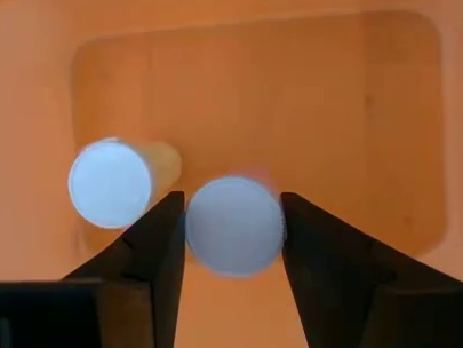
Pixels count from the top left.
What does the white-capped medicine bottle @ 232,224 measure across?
Approx. 2.5 centimeters.
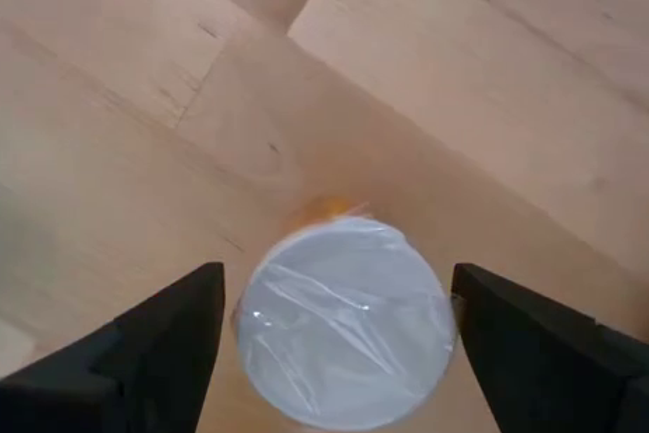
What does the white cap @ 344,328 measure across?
Approx. 4.4 centimeters.
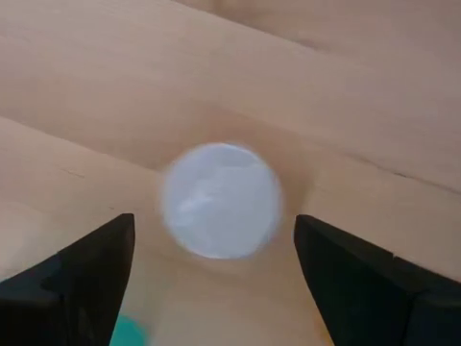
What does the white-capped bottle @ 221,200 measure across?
Approx. 4.6 centimeters.
